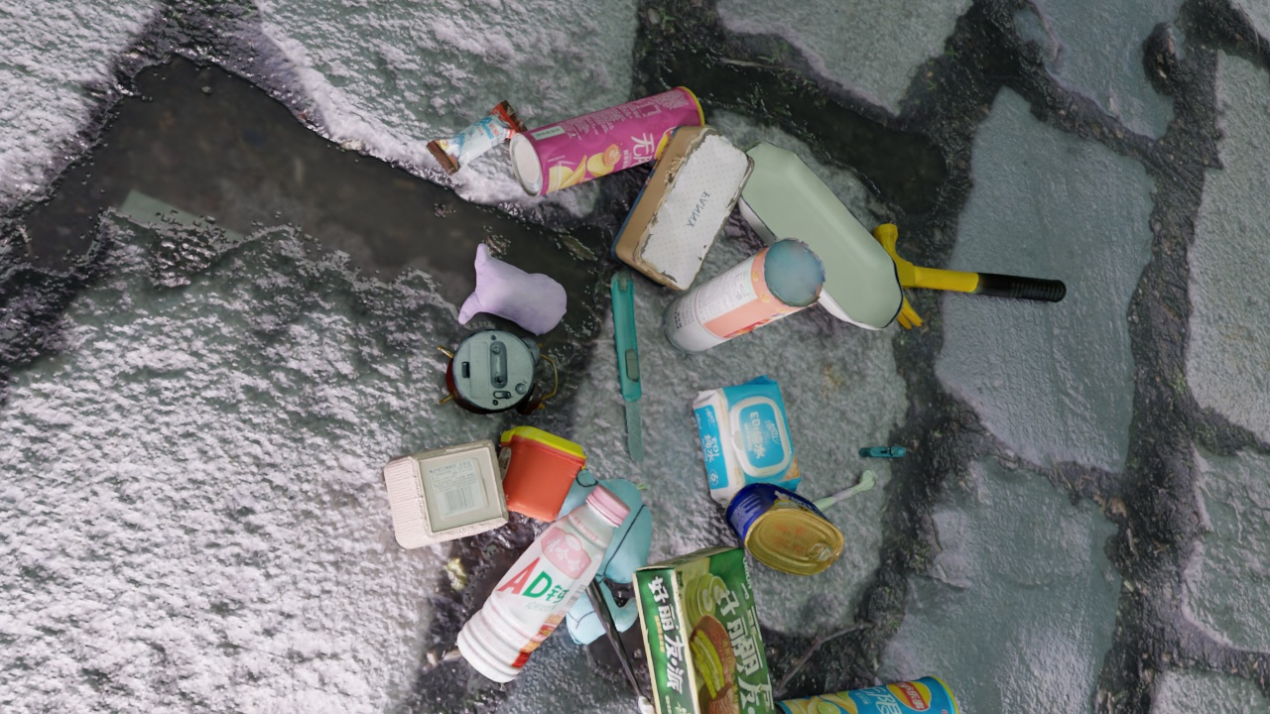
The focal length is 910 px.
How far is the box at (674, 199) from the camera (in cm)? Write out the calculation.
Edge pixels: (719, 133), (647, 277)
Actual span parallel to the image plane ≈ 17.4 cm
Apparent span = √((719 - 647)² + (277 - 133)²) = 161 px
Depth = focal length × actual span / apparent span = 910 × 17.4 / 161 = 98.3 cm
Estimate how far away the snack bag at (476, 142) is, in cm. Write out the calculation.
Edge pixels: (437, 160), (516, 113)
Actual span parallel to the image plane ≈ 9.7 cm
Apparent span = √((516 - 437)² + (160 - 113)²) = 92 px
Depth = focal length × actual span / apparent span = 910 × 9.7 / 92 = 95.9 cm
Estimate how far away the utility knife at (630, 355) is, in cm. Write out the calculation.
Edge pixels: (621, 270), (634, 460)
Actual span parallel to the image plane ≈ 20.7 cm
Apparent span = √((634 - 621)² + (460 - 270)²) = 190 px
Depth = focal length × actual span / apparent span = 910 × 20.7 / 190 = 99.1 cm
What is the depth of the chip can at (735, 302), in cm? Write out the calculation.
Edge pixels: (669, 342), (819, 257)
Actual span parallel to the image plane ≈ 17.6 cm
Apparent span = √((819 - 669)² + (342 - 257)²) = 172 px
Depth = focal length × actual span / apparent span = 910 × 17.6 / 172 = 93.1 cm
